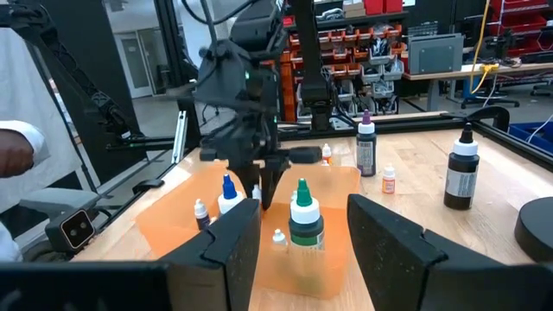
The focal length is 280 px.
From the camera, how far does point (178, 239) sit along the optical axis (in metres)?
0.29

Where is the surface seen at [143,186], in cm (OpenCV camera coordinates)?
(-27.5, 6.1, 57.7)

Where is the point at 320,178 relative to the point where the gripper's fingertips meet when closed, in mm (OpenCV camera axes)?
(50, 12, 286)

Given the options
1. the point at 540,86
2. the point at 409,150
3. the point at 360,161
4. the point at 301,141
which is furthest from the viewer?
the point at 540,86

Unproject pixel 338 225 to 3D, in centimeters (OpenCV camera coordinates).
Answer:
(8.3, 9.3, 38.0)

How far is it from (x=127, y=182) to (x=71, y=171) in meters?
0.51

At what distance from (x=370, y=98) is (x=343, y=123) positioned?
1460mm

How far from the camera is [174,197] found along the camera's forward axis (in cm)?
36.2

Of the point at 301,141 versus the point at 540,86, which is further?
the point at 540,86

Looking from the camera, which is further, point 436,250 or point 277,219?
point 277,219

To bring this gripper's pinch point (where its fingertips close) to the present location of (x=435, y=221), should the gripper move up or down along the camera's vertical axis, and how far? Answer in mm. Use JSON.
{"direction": "down", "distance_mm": 69}

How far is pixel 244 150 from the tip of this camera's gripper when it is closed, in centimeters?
23.8

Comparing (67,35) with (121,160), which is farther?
(121,160)

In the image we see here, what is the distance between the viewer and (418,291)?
0.203ft

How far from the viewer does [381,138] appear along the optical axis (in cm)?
70.6

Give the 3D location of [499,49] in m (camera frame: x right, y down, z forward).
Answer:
(1.693, -0.812, 2.105)

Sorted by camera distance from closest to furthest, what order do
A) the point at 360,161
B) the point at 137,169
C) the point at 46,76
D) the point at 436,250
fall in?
1. the point at 436,250
2. the point at 360,161
3. the point at 46,76
4. the point at 137,169

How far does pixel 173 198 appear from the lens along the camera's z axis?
1.189 feet

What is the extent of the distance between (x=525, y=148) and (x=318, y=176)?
0.43 meters

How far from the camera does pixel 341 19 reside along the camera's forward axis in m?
1.81

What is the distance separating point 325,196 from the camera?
401mm

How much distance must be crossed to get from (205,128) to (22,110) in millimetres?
1843

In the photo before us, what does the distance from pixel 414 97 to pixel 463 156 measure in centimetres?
226.5

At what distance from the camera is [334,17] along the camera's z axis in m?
1.83

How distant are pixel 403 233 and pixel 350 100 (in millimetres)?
2107

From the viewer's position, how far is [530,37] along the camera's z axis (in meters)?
2.59

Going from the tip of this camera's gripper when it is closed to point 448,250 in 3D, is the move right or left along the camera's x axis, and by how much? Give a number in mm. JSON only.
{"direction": "right", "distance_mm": 28}
